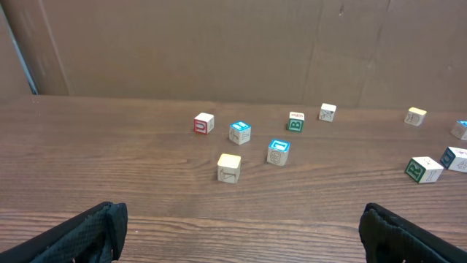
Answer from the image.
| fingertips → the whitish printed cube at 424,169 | 15.5 in. |
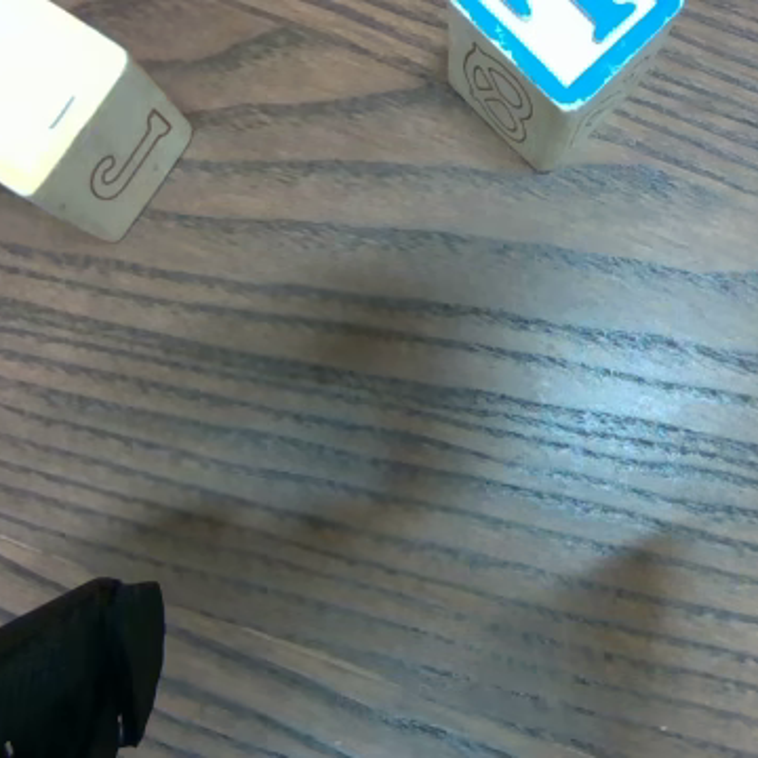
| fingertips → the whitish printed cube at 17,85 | 4.5 in. |
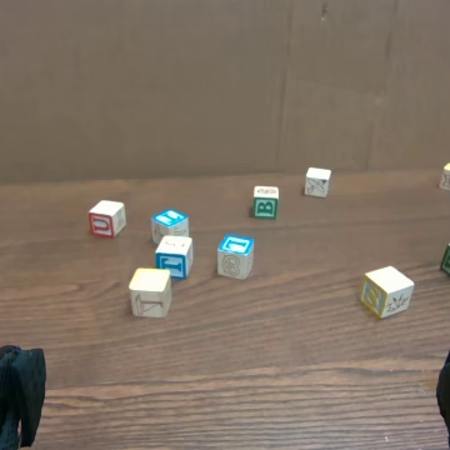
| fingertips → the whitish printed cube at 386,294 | 11.0 in. |
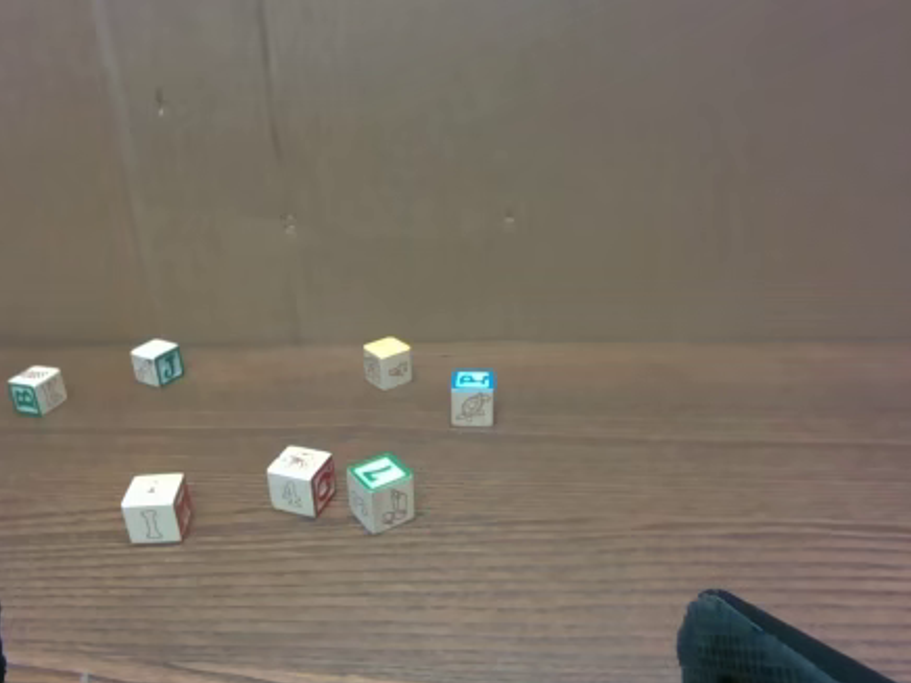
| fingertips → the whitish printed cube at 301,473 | 12.3 in. |
